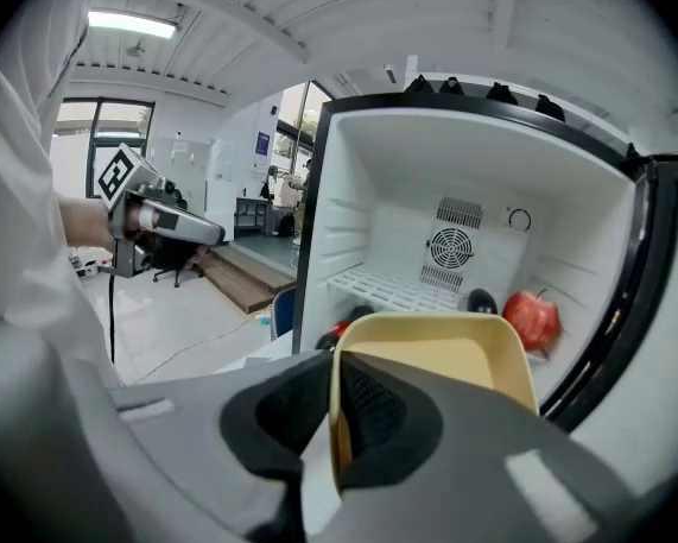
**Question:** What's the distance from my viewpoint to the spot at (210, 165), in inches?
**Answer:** About 86.3in

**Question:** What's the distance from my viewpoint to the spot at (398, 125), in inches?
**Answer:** About 6.7in

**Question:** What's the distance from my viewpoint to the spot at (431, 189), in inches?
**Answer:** About 12.7in

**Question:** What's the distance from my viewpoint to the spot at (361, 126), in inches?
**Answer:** About 7.5in

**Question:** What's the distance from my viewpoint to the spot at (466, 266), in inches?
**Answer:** About 12.7in

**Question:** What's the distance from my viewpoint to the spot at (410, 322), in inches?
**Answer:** About 5.0in

